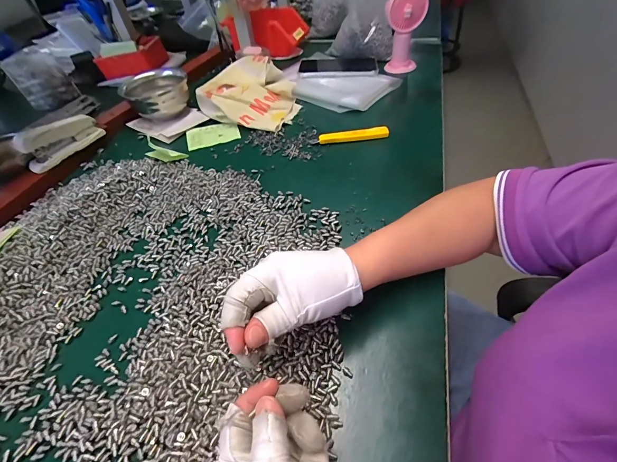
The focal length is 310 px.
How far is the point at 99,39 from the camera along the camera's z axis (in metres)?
0.812

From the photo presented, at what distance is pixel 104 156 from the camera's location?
22.03 inches

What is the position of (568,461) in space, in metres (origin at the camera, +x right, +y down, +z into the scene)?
(0.162, 0.144, 0.190)

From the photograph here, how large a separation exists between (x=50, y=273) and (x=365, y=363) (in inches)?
15.14

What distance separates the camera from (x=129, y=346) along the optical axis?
0.312 meters

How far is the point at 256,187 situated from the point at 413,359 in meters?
0.306

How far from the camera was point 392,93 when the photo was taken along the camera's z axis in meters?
0.590

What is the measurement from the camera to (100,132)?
0.554 metres

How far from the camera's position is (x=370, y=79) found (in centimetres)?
62.0

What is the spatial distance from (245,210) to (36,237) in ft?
0.870

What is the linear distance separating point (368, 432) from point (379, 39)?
736 millimetres

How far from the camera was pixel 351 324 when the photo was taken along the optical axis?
0.306m

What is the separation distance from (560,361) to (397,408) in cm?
12.7

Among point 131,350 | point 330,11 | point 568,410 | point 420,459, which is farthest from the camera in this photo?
point 330,11

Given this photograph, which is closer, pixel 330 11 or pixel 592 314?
pixel 592 314

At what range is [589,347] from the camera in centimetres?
21.1

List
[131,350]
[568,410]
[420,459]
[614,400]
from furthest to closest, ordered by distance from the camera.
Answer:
[131,350], [420,459], [568,410], [614,400]

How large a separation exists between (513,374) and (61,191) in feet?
2.098

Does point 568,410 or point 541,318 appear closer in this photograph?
point 568,410

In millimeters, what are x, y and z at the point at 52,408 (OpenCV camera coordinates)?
(-235, 163, 280)

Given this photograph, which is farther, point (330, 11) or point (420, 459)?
point (330, 11)

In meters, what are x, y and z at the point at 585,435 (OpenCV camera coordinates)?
(0.169, 0.125, 0.186)

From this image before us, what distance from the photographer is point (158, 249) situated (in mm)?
395
